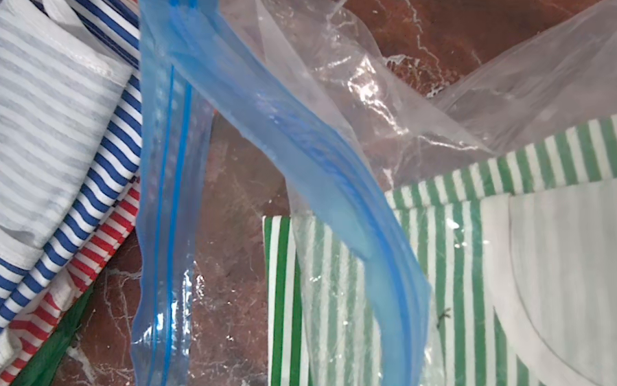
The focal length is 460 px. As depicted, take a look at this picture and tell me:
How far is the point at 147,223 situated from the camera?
32.3 cm

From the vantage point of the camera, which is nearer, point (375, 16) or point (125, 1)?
point (375, 16)

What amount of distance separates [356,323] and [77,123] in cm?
19.6

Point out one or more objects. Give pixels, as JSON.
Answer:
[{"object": "blue zip strip", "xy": [338, 171]}]

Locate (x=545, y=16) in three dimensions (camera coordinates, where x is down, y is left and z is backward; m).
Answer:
(-0.088, -0.128, -0.237)

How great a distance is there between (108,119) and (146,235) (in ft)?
0.23

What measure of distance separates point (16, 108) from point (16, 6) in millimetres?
55

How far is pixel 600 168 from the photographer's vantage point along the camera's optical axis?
0.20m

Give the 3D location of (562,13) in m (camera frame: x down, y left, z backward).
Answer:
(-0.088, -0.135, -0.233)

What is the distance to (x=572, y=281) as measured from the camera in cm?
19.1

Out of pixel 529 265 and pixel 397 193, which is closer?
pixel 529 265

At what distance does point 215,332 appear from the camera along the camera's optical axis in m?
0.29

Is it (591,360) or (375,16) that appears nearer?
(591,360)

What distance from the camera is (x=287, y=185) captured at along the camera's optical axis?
28.5 centimetres

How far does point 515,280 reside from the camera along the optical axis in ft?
0.67

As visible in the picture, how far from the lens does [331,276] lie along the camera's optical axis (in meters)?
0.24

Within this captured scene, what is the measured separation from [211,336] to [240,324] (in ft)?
0.07

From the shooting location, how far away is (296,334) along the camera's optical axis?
0.25m
